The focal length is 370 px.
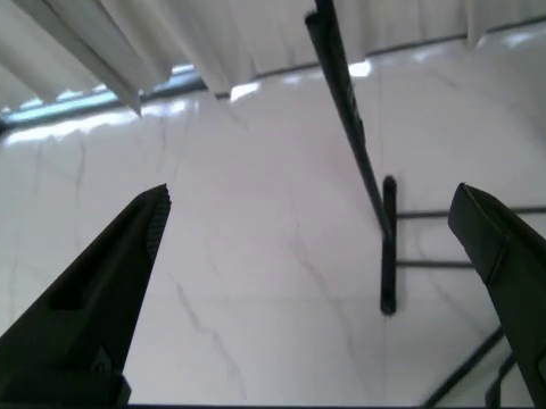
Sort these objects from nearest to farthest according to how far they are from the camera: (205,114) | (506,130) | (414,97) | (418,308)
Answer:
1. (418,308)
2. (506,130)
3. (414,97)
4. (205,114)

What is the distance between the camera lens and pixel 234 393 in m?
0.985

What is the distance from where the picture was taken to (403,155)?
1.133 m

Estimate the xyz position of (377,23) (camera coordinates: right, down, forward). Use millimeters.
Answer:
(363, -629, 1255)

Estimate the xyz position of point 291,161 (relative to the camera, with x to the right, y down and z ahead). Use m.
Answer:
(0.068, -0.146, 1.272)

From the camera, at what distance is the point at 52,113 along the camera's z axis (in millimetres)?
1856

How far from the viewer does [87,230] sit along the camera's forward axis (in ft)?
4.888

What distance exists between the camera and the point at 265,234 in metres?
1.178

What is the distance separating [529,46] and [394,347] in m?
1.038

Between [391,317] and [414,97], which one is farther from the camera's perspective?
[414,97]

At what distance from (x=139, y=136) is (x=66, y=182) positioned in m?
0.403

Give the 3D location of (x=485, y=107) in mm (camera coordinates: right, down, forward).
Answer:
(656, -300, 1104)

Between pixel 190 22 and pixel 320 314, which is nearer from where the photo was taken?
pixel 320 314

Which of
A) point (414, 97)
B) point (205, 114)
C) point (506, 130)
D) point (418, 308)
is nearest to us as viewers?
point (418, 308)

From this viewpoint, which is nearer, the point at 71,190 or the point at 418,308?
the point at 418,308

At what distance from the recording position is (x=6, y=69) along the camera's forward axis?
1.665 m

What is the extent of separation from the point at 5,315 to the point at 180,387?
89.4 cm

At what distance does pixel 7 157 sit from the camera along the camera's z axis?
75.63 inches

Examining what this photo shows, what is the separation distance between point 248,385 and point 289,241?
0.424 meters

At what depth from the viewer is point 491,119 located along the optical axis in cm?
107.7

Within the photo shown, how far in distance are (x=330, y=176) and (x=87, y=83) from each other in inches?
49.48

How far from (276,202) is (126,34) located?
2.790 ft

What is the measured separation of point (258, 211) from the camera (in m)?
1.225
